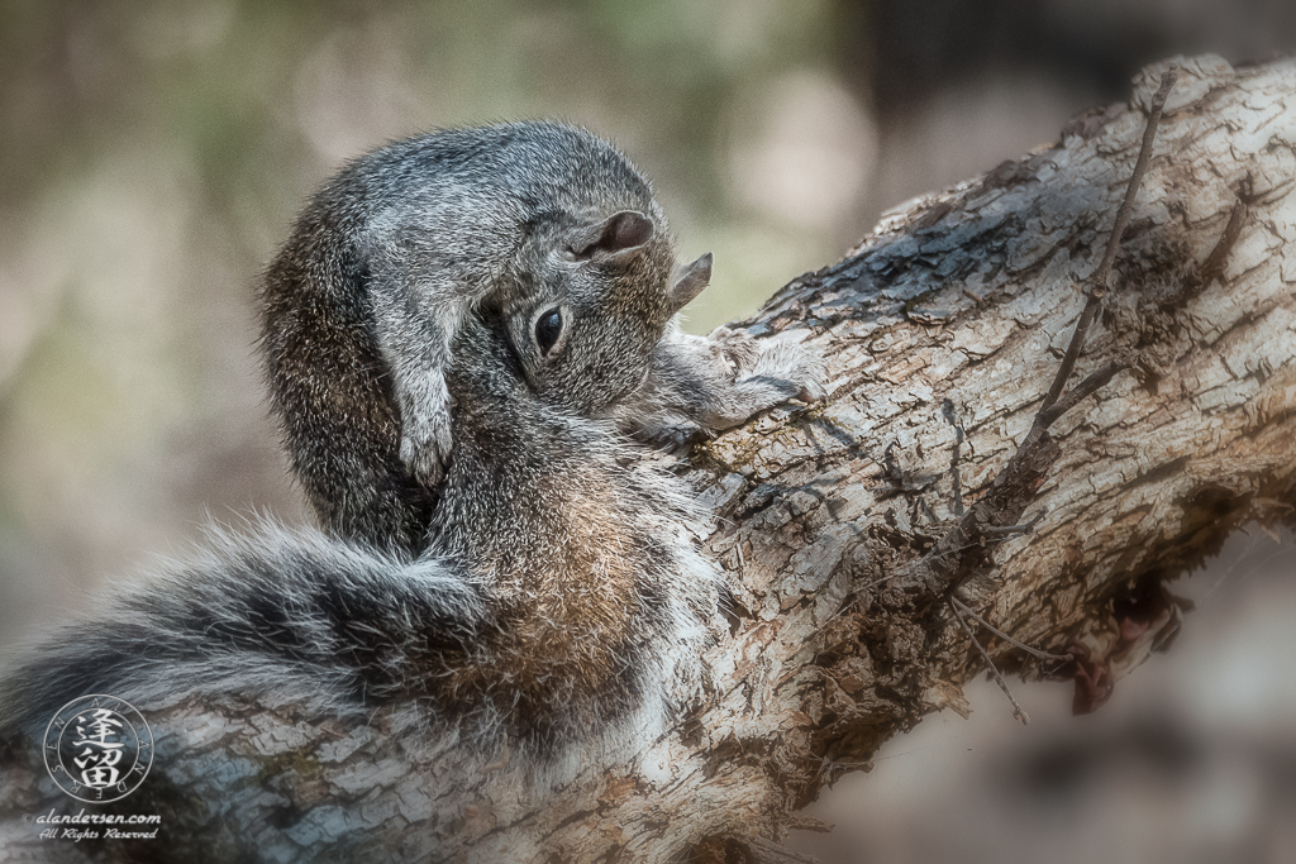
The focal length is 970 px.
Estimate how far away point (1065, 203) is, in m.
0.28
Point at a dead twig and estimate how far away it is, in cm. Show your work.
Location: (992, 667)
Opposite edges: (949, 598), (1028, 724)
Span in the image = sqrt((1028 - 949)**2 + (724 - 598)**2) = 149 px
Actual span ~ 3.8 cm
Distance = focal length * actual span / span in the image = 970 * 3.8 / 149 = 24.7 cm
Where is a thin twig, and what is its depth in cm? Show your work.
Location: (1111, 244)
Opposite edges: (1048, 407), (1173, 65)
Span in the image = sqrt((1173 - 1048)**2 + (407 - 65)**2) = 364 px
Actual span ~ 9.2 cm
Distance = focal length * actual span / span in the image = 970 * 9.2 / 364 = 24.5 cm
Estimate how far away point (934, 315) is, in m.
0.28
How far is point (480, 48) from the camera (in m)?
0.27
